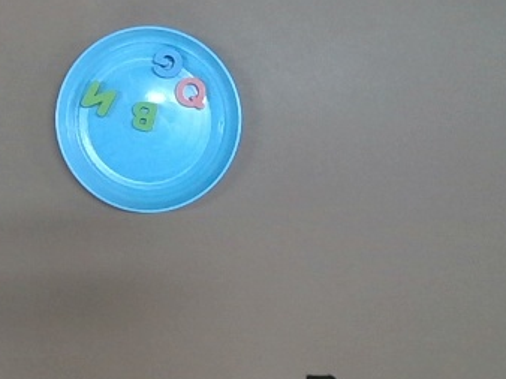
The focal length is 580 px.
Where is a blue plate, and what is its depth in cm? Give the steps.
Position in the image: (156, 165)
Edge pixels: (148, 26), (148, 213)
Apparent size = 213 - 26 = 187 px
Actual size ~ 20.1 cm
Distance from the camera = focal length * actual size / apparent size = 580 * 20.1 / 187 = 62.3 cm
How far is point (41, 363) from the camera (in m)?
0.660
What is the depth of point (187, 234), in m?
0.651
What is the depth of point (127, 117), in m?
0.638
